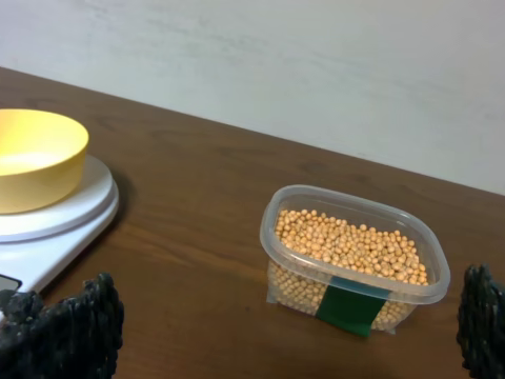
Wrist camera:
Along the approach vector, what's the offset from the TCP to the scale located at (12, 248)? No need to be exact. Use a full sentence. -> Moving straight along its axis, the tool tip reaches the level of the scale located at (12, 248) after 152 mm.
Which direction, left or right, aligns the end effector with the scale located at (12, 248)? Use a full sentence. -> Measured against the claw, the scale located at (12, 248) lies left.
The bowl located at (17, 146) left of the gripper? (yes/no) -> Yes.
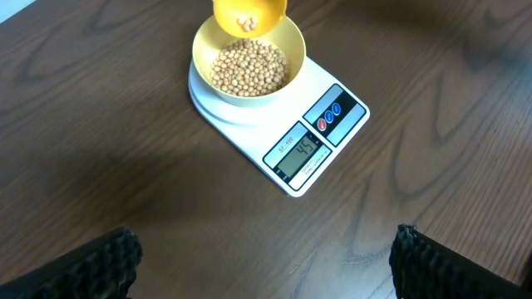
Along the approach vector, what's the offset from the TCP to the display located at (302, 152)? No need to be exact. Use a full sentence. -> Moving straight along its axis, the tool tip reaches the level of the display located at (302, 152) after 212 mm.
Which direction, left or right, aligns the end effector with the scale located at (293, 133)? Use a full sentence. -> Measured against the claw, the scale located at (293, 133) lies right.
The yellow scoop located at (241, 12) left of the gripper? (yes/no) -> Yes.
